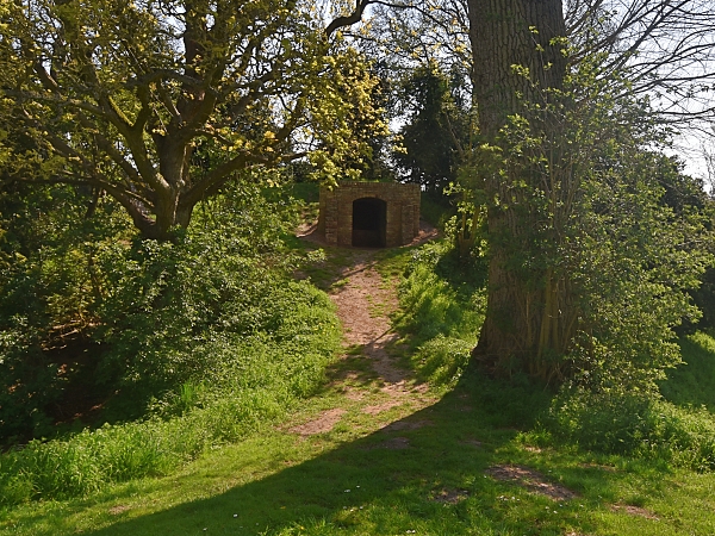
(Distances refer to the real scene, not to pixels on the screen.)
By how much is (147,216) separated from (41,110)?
2783 mm

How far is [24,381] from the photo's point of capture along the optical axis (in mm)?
10066

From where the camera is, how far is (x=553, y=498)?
5.13 m

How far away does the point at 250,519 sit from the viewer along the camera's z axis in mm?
4832

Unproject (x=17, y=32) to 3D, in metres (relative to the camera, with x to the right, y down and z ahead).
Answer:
(-4.63, -3.23, 9.03)

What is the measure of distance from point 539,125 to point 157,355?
6455 mm

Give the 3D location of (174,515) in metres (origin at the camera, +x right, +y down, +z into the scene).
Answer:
(-1.46, 2.00, 5.19)

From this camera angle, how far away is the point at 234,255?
1199 centimetres

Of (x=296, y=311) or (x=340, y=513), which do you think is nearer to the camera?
(x=340, y=513)

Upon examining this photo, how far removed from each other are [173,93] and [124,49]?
1.42 meters

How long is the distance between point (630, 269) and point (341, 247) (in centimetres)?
1327

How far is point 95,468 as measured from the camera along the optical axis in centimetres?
672

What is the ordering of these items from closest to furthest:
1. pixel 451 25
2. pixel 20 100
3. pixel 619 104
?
pixel 619 104, pixel 20 100, pixel 451 25

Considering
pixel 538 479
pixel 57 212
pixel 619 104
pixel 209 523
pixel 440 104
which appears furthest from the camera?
pixel 440 104

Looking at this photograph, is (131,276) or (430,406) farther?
(131,276)

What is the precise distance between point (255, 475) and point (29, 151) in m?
7.32

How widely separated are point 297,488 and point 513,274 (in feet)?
15.4

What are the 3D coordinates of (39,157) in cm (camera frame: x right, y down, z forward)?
(-516, -181, 1074)

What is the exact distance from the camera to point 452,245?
18761 millimetres

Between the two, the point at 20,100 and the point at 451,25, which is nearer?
the point at 20,100

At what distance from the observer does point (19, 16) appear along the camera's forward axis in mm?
9024

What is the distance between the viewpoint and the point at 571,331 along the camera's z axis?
852 centimetres

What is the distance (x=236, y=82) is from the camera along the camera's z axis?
33.6 feet
